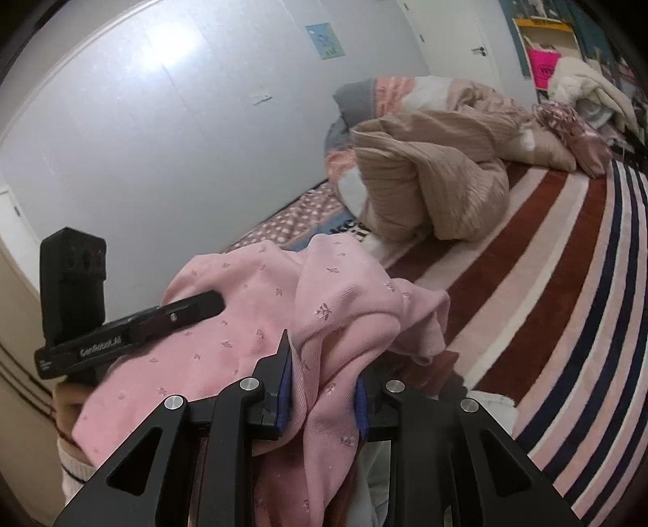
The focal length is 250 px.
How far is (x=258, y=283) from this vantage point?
0.145 metres

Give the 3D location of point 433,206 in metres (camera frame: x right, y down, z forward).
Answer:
(0.198, -0.119, 0.385)

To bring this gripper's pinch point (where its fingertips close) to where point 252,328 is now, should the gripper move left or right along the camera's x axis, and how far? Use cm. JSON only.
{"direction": "left", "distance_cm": 3.6}

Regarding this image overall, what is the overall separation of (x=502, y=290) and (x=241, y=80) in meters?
2.122

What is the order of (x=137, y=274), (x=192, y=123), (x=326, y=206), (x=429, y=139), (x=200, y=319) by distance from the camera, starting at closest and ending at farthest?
(x=200, y=319) → (x=429, y=139) → (x=326, y=206) → (x=192, y=123) → (x=137, y=274)

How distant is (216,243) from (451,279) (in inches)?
73.55

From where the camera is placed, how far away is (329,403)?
0.260 ft

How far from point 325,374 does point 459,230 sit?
1.428 ft

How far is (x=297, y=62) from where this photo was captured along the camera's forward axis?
5.116 feet

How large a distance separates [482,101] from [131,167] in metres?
2.103

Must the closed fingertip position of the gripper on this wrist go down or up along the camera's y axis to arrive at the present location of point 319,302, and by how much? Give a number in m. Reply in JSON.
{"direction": "up", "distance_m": 0.026}

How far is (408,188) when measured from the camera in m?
0.380

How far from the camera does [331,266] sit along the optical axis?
114 millimetres

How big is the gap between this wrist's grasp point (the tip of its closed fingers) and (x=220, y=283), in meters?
0.089

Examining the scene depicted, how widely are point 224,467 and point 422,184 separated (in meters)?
0.417

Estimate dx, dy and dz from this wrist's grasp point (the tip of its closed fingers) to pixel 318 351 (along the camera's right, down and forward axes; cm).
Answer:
(-0.1, -0.9, -4.3)

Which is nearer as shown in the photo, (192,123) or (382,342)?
(382,342)

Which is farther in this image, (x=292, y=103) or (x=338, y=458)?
(x=292, y=103)

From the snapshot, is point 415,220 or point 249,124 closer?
point 415,220

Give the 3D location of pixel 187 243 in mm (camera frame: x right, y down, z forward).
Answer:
(-1040, -256, 1790)

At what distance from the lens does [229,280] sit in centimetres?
16.6

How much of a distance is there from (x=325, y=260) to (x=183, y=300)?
0.109 m

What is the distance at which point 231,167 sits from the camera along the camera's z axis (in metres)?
1.727

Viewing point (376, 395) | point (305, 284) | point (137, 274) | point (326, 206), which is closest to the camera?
point (376, 395)

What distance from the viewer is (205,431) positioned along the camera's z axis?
62 millimetres

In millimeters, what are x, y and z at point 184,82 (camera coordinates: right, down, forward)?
(-1006, -1453, 1249)

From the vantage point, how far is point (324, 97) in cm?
180.8
